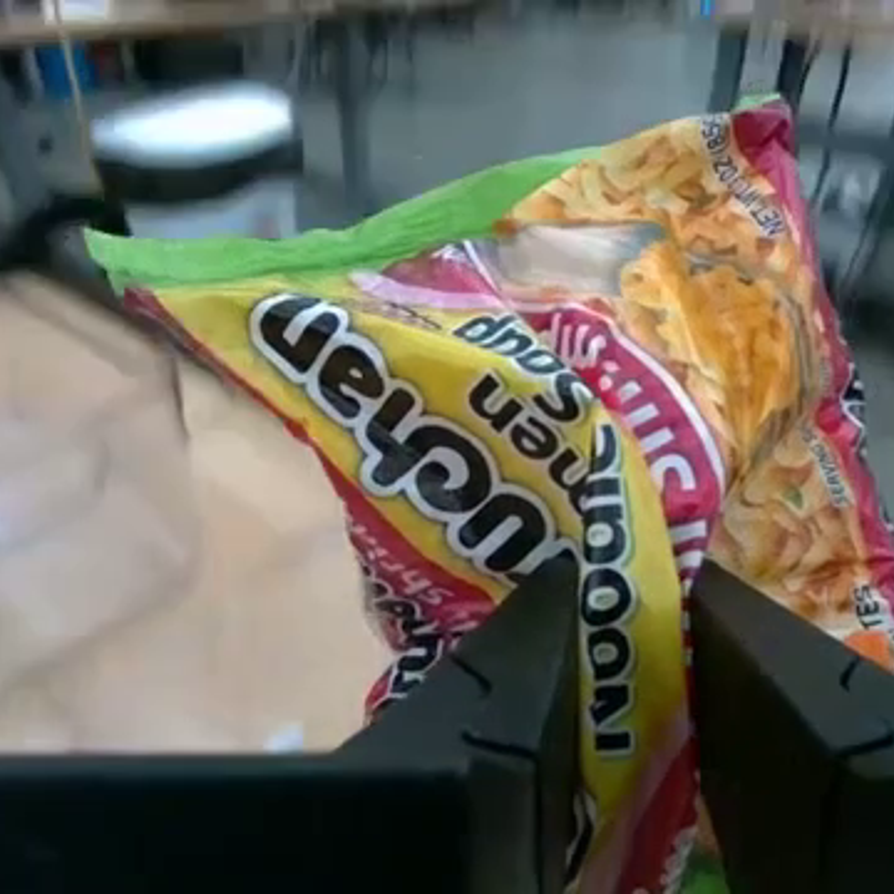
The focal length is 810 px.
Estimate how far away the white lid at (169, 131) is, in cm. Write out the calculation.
Real size ≈ 42.8 cm
Opposite edges: (95, 144), (291, 111)
Apparent size = √((291 - 95)² + (144 - 111)²) = 199 px
Distance from the camera = focal length · real size / apparent size = 810 · 42.8 / 199 = 174.2 cm
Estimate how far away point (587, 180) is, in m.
0.136
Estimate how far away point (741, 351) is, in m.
0.125
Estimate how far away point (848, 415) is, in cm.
13.4
